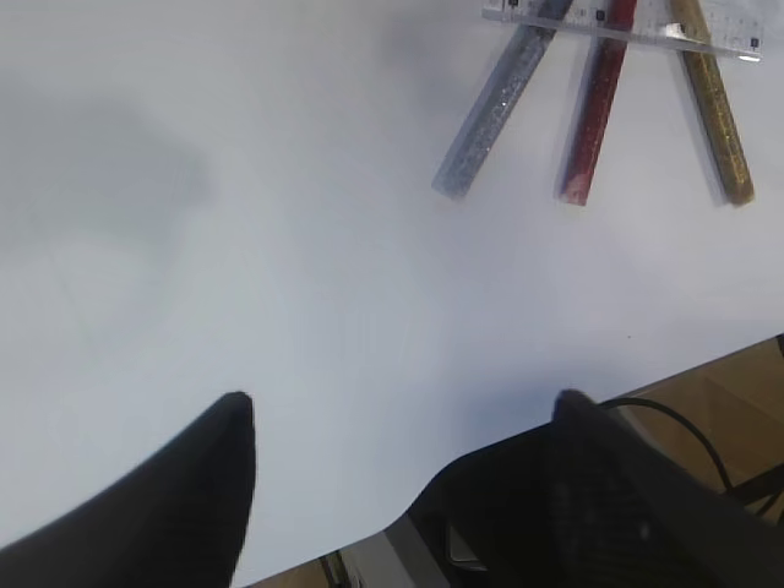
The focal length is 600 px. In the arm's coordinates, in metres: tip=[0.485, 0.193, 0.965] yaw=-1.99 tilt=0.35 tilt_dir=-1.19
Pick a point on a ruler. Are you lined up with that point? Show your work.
Ruler: pixel (733, 25)
Where the gripper would land: (305, 288)
Offset right in the image ~ 0.252 m
Offset up in the image ~ 0.150 m
Image right, in the arm's axes = (cos(yaw), sin(yaw)) = (cos(-1.99), sin(-1.99)) = (-0.407, -0.913)
Image up, in the arm's axes = (-sin(yaw), cos(yaw)) = (0.913, -0.407)
Move = offset right * image right + offset up * image up = 0.252 * (-0.407, -0.913) + 0.150 * (0.913, -0.407) = (0.034, -0.291) m
New position = tip + move = (0.485, 0.193) + (0.034, -0.291) = (0.519, -0.098) m
Distance to move = sqrt(0.034**2 + (-0.291)**2) = 0.293 m
Lined up (within 0.02 m)? 0.293 >= 0.02, so no
